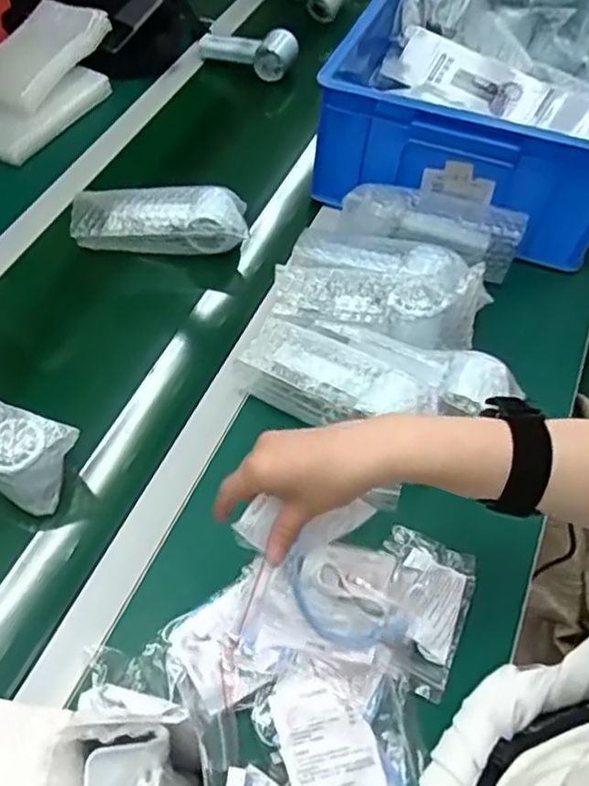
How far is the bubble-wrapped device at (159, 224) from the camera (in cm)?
79.9
